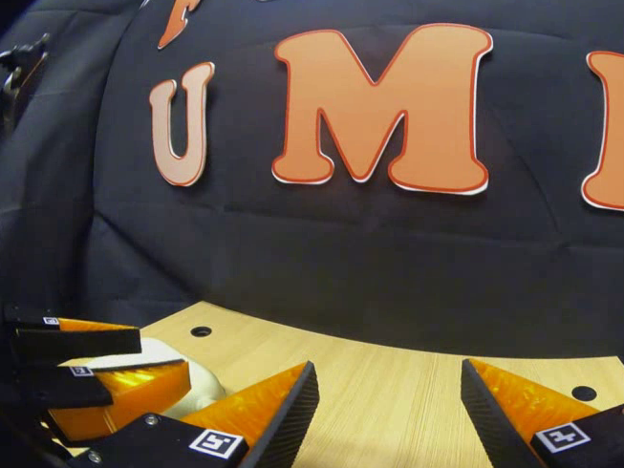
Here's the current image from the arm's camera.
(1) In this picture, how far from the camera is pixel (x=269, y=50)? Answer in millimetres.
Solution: 474
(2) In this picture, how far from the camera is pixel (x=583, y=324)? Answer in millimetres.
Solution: 381
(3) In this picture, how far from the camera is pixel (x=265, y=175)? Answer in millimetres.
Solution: 545
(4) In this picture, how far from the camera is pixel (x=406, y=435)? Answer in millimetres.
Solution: 352
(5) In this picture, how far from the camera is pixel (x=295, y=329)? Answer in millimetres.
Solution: 671
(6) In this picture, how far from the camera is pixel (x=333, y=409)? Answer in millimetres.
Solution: 426
